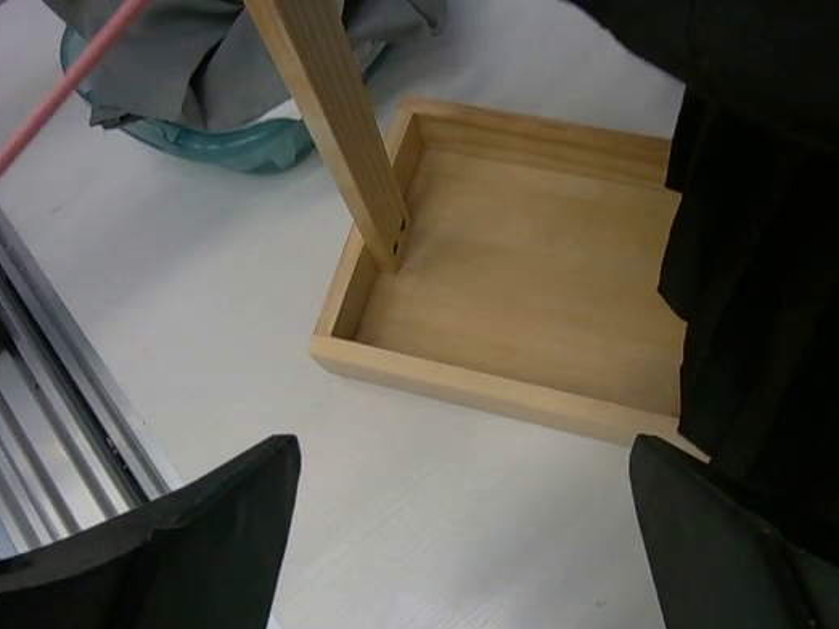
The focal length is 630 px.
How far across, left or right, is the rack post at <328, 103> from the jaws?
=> Roughly 75 mm left.
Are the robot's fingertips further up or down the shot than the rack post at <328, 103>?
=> In the shot, the robot's fingertips appear further down.
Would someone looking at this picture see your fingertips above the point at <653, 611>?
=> Yes.
